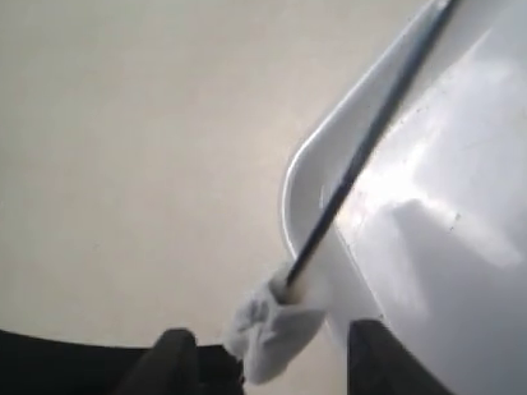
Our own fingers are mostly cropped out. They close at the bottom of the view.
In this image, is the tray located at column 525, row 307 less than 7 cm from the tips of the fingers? No
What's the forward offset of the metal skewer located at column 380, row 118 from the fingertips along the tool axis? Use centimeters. I'd say 11.4 cm.
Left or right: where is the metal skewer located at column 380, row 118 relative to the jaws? Right for the metal skewer located at column 380, row 118.
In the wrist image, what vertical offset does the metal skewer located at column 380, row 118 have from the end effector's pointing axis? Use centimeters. Looks like 2.5 cm up.
